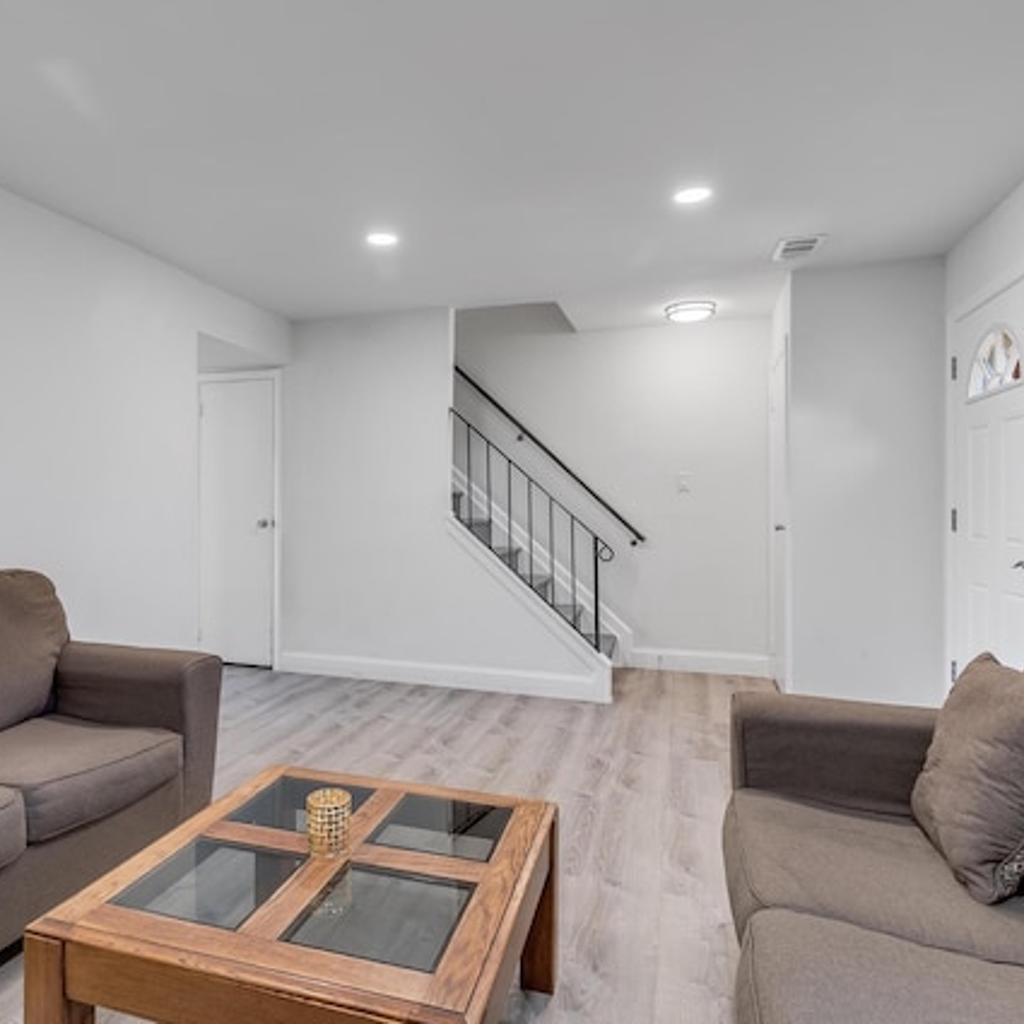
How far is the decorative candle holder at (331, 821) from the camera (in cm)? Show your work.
Edge pixels: (328, 786), (328, 855)
Actual size ≈ 15.0 cm
Size in the image = 855 − 786 = 69 px
Focal length ≈ 710 px
Depth = focal length × actual size ÷ size in the image = 710 × 15.0 ÷ 69 = 154.3 cm
